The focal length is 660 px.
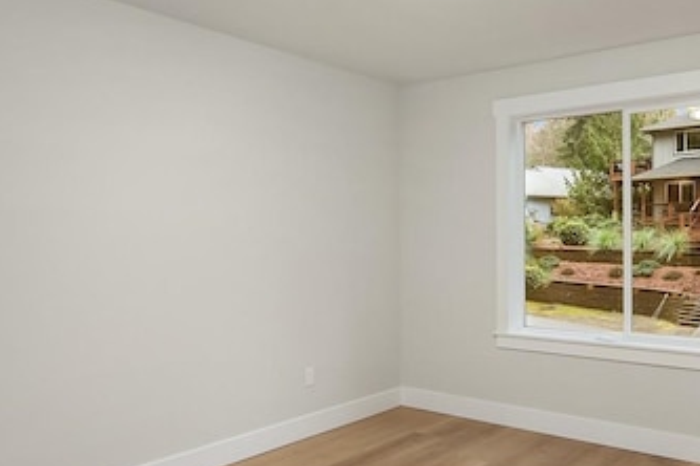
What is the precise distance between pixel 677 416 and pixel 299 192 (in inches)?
105

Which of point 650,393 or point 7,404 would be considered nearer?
point 7,404

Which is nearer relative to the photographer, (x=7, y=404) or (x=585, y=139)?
(x=7, y=404)

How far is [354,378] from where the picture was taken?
4645 millimetres

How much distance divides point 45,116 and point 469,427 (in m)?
3.11

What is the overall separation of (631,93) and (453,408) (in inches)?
95.5

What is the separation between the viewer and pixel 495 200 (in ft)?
14.9

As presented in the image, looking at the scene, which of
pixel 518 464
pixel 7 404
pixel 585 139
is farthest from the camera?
pixel 585 139

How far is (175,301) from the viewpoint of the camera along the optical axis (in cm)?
360

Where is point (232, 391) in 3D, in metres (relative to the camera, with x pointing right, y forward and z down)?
(-0.68, 3.84, 0.93)

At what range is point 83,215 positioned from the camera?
3248mm

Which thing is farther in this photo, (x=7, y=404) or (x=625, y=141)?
(x=625, y=141)

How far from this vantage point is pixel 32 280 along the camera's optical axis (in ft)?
10.0

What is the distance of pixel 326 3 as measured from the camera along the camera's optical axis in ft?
11.0

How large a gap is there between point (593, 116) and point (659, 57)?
0.56m

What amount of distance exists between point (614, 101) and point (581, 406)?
190cm

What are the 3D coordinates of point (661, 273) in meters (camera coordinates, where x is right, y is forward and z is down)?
(1.92, 3.94, 0.25)

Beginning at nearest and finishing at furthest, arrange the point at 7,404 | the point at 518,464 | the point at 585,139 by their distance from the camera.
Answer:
1. the point at 7,404
2. the point at 518,464
3. the point at 585,139

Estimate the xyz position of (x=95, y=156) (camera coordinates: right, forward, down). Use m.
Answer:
(-1.20, 3.31, -0.35)

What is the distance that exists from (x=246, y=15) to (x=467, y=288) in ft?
7.54

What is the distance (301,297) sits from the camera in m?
4.30

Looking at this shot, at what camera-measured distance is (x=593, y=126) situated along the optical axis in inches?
168

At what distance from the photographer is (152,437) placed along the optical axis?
135 inches
